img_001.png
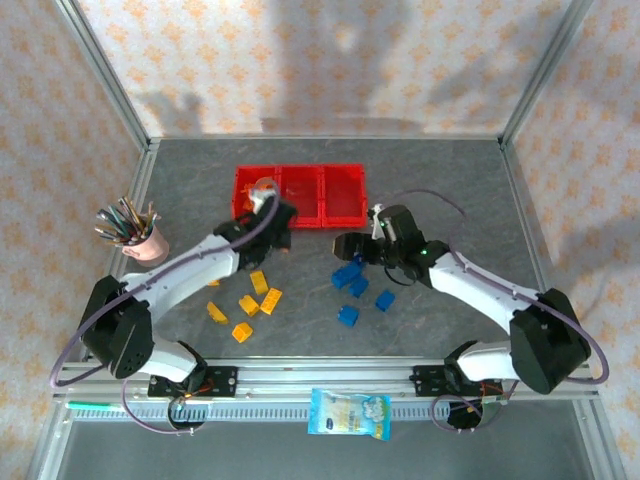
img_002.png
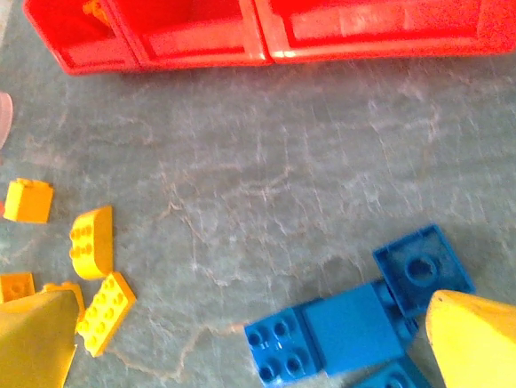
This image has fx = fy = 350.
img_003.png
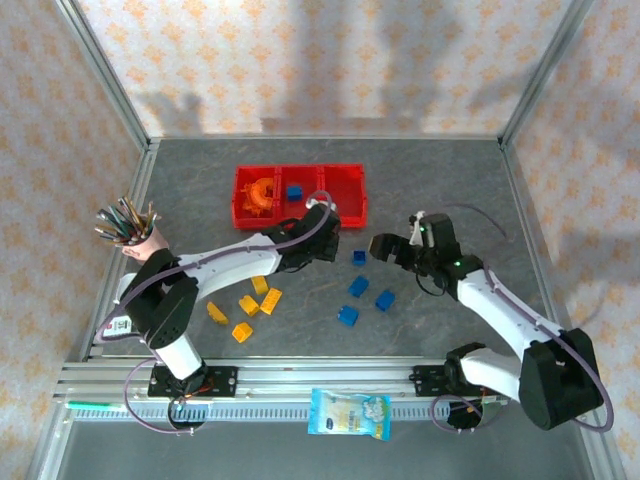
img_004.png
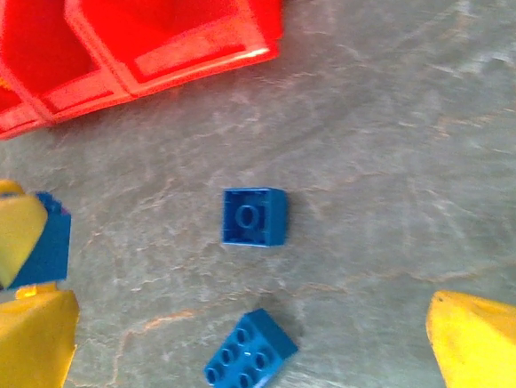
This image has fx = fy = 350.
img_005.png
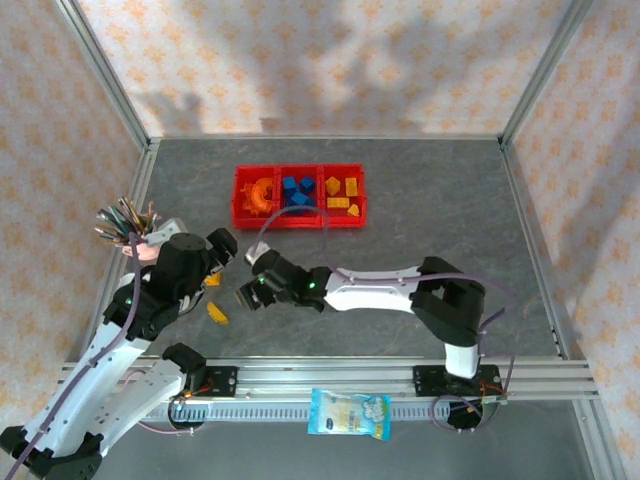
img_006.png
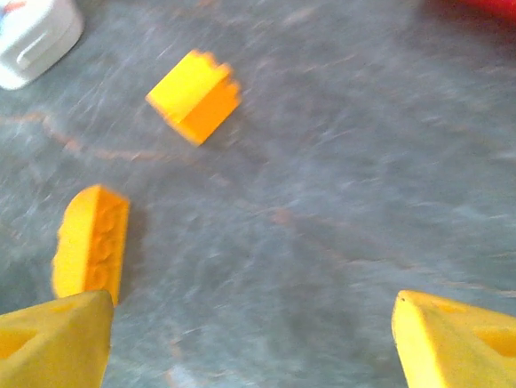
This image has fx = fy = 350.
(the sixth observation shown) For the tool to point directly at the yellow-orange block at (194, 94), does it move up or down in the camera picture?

Up.

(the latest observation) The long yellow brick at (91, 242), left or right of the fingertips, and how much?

8.5 cm to the left.

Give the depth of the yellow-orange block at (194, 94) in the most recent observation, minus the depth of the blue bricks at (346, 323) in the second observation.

3.9 cm.

